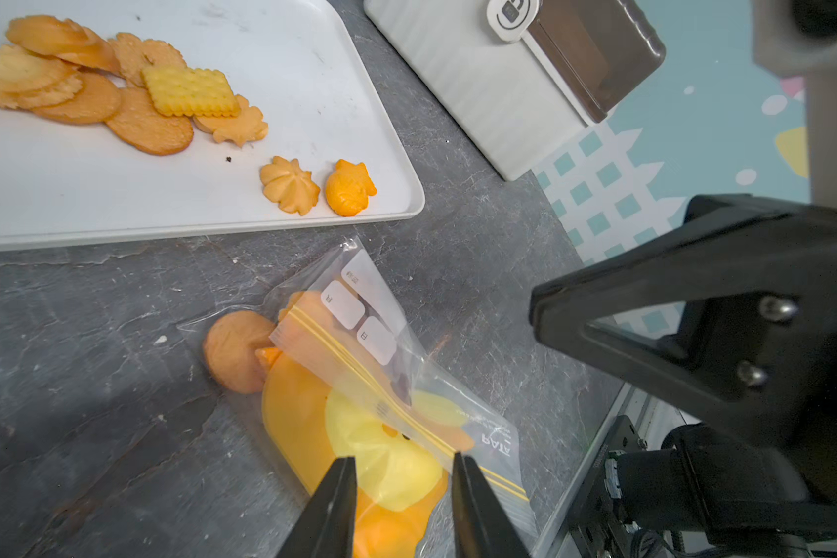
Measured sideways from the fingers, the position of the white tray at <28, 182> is 17.0 cm left.
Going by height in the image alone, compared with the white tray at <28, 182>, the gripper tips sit lower.
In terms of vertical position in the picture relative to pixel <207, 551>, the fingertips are further up.
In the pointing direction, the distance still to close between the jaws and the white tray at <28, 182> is 9.4 cm.
